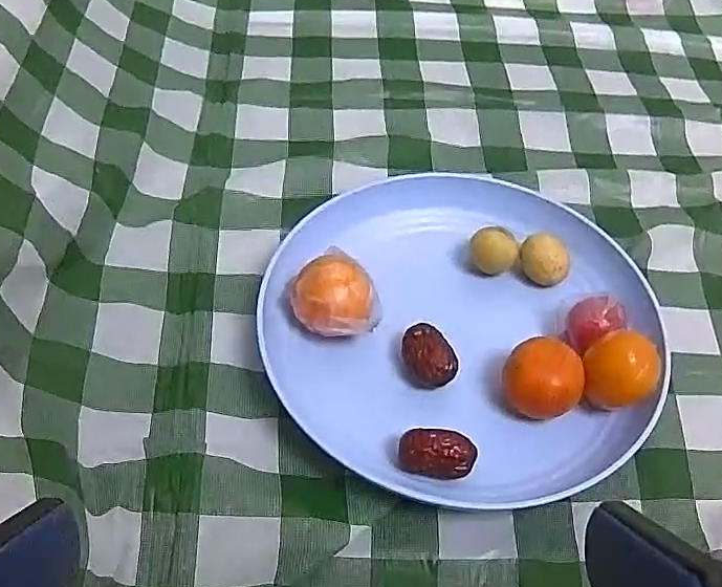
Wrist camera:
Is pixel x=309, y=45 in front of pixel x=527, y=347, as seen from the camera? Reply YES or NO.
Answer:
NO.
Which has more distance from the camera: pixel x=529, y=560 or pixel x=194, y=217?
Answer:
Pixel x=194, y=217.
Depth-wise, how much farther is pixel x=642, y=78 than pixel x=4, y=74?
Answer:
174 mm.
Report the depth value at pixel x=196, y=326.
Answer:
368 mm.
How far would I have to move to get from pixel x=527, y=347 to pixel x=309, y=45 in a straight line?
Answer:
297 mm.
